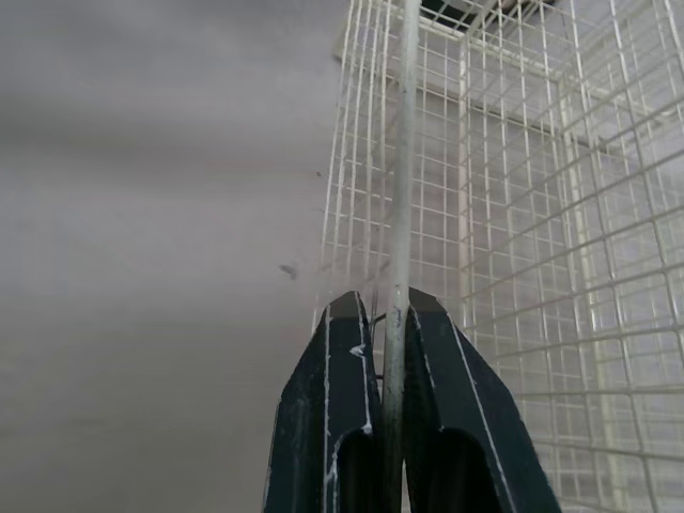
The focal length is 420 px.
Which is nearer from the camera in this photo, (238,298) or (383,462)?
(383,462)

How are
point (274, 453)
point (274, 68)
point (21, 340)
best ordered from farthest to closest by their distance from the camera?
1. point (274, 68)
2. point (21, 340)
3. point (274, 453)

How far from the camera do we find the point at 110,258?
161 mm

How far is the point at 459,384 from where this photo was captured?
6.3cm

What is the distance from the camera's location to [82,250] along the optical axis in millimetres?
158

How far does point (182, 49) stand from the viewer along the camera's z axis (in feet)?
0.638

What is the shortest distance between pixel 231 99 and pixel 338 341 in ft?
0.532

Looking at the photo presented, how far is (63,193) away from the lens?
161mm

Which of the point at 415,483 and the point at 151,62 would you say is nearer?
the point at 415,483

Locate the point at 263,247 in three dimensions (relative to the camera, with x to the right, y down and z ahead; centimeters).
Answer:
(-3.4, -0.6, 18.1)

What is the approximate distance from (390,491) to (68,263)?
0.145 metres

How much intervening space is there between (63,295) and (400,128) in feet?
0.452

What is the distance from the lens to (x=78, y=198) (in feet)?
0.533

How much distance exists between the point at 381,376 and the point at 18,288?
14.1 cm

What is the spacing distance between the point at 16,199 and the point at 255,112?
103 mm

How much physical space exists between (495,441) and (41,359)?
6.03 inches

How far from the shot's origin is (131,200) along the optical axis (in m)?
0.169

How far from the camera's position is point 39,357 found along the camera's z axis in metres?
0.145

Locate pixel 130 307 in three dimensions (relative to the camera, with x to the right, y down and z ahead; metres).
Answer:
(-0.080, 0.018, 0.158)

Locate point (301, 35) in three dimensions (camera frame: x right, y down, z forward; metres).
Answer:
(-0.022, -0.120, 0.222)

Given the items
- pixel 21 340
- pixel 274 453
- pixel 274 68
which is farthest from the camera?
pixel 274 68

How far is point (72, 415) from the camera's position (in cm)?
14.3
